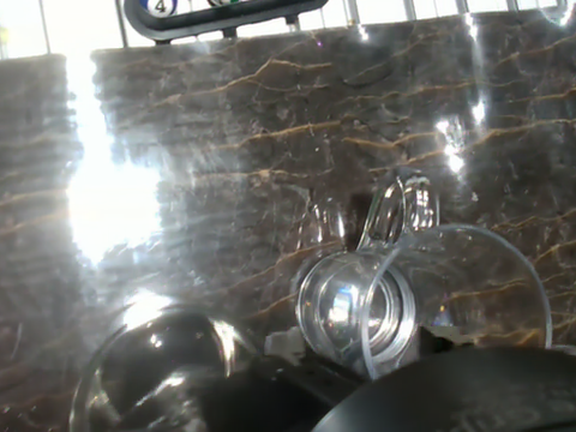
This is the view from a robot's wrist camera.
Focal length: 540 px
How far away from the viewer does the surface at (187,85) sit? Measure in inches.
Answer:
13.7
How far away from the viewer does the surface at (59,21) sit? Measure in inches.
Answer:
13.1
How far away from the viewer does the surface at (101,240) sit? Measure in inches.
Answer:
12.7
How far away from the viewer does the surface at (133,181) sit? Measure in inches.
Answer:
13.1
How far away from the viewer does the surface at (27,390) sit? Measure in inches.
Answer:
12.0
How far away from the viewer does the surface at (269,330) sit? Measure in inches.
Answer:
13.7
